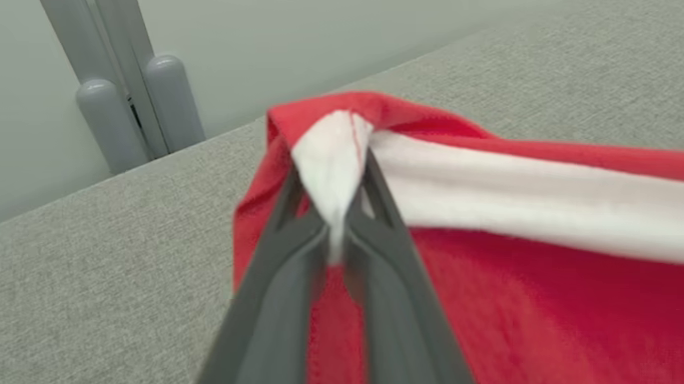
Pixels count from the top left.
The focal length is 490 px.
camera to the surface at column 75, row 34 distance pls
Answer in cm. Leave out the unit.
41.7

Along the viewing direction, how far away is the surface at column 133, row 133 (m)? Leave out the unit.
0.507

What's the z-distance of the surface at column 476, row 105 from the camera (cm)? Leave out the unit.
26.2

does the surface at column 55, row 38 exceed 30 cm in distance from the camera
yes

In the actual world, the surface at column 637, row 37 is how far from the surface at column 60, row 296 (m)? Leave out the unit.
0.346

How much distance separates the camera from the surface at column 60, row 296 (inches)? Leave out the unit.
7.2

